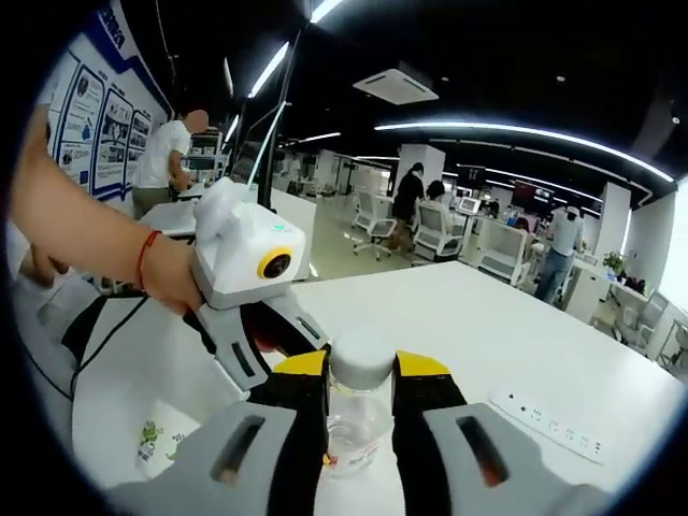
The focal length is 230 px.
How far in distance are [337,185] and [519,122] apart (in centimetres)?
419.7

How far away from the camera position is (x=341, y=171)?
5.15 m

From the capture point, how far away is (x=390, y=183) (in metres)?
5.18

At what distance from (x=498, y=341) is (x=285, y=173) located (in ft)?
17.58

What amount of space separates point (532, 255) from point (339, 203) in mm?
3981

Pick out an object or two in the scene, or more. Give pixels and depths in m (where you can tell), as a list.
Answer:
- bottle (349, 426): 0.203 m
- cap (360, 357): 0.098 m
- power strip (546, 426)

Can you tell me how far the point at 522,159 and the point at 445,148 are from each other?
2.13 meters

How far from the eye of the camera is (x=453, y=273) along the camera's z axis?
774 mm

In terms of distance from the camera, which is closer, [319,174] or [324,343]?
[324,343]

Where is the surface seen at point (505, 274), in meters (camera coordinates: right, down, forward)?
(1.516, 0.253, 1.945)

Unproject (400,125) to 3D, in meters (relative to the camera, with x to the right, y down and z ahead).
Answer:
(0.979, -2.779, 4.468)

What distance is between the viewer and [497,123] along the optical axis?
311.5 cm

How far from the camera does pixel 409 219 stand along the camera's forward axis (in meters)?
3.35

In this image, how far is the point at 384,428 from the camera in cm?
20.4

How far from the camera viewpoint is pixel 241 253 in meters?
0.12

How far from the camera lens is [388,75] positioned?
2.24 metres

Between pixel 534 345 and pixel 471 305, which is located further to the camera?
pixel 471 305

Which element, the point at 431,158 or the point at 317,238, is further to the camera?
the point at 431,158
